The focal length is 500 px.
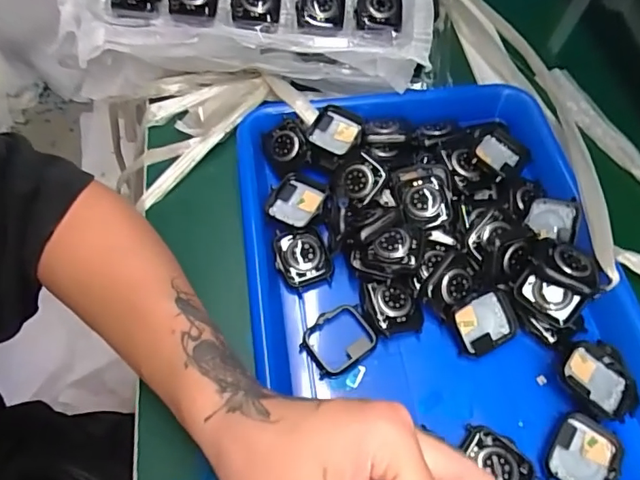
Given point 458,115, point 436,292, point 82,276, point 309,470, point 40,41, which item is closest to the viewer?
point 309,470

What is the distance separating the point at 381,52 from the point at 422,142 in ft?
0.255

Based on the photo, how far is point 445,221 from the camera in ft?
1.159

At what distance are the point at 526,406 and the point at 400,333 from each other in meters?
0.090

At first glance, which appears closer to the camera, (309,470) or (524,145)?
(309,470)

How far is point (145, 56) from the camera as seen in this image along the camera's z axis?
0.404m

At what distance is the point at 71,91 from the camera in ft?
4.536

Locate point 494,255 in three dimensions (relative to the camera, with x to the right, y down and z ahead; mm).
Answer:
(119, 10, 337)

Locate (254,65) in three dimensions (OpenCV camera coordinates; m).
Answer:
(-0.055, -0.147, 0.419)

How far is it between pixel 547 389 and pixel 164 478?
0.806 feet

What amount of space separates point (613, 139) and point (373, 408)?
14.42 inches

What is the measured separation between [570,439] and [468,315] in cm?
9.4

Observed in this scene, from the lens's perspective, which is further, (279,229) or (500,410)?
(279,229)

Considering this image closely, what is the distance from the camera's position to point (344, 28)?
1.290ft

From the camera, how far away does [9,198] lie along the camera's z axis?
0.310 meters

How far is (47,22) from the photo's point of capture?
1.269 meters

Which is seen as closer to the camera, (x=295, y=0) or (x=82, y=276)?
(x=82, y=276)

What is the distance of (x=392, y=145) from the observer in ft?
1.285

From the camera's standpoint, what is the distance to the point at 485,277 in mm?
345

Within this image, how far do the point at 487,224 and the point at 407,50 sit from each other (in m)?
0.154

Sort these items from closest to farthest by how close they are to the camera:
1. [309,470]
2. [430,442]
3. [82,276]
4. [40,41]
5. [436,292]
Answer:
[309,470], [430,442], [82,276], [436,292], [40,41]

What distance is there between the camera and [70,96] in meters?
1.401

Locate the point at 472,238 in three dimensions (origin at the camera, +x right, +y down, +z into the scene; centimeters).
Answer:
(10.7, -0.1, 34.8)
